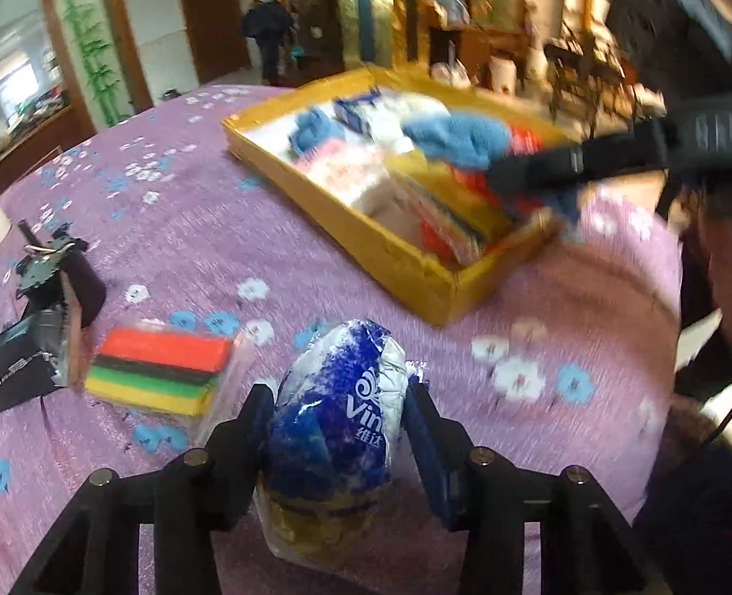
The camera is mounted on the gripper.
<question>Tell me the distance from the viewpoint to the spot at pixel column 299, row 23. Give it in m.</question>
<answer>About 2.611 m.</answer>
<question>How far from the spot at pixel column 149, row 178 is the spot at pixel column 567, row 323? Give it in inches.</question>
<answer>Close to 16.9 in.</answer>
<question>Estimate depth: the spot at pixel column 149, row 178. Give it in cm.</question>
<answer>It's roughly 31.8 cm from the lens.</answer>
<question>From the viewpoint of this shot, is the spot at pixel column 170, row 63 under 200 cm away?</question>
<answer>no</answer>
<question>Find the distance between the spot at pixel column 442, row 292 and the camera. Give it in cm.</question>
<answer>The spot at pixel column 442, row 292 sits about 15.6 cm away.</answer>
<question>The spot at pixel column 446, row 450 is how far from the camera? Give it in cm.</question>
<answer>Close to 8.1 cm.</answer>
